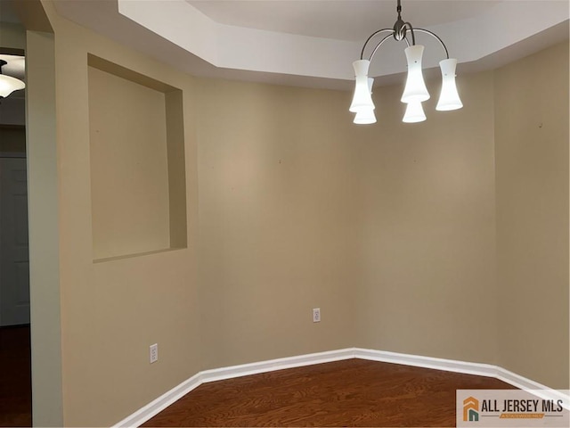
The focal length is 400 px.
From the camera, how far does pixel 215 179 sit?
3.05 meters

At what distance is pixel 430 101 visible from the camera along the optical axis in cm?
316

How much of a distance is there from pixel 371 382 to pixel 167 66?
8.82 feet

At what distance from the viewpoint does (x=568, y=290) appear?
2.49m

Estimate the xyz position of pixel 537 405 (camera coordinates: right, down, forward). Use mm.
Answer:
(1621, 1227, 2562)

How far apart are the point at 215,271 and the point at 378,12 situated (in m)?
2.16

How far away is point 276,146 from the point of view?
127 inches

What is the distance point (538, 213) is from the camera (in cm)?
267

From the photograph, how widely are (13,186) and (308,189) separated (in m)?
3.46

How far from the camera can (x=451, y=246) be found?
10.3 ft

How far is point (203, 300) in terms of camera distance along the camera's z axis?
3020 mm

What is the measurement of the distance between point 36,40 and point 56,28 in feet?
0.38

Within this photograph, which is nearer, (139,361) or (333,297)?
(139,361)

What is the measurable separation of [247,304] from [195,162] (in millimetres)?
1165

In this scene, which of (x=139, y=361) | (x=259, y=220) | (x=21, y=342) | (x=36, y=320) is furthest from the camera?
(x=21, y=342)

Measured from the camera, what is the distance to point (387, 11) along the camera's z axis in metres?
2.65

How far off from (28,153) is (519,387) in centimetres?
339

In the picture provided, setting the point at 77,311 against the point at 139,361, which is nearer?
the point at 77,311

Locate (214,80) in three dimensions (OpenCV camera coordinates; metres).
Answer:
(-0.54, -1.01, 3.04)

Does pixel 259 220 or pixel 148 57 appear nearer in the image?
pixel 148 57

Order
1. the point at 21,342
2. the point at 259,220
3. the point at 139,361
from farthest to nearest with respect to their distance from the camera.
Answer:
1. the point at 21,342
2. the point at 259,220
3. the point at 139,361

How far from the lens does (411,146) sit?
325 centimetres

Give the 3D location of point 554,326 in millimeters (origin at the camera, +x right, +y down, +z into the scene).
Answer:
(1745, 730, 2584)
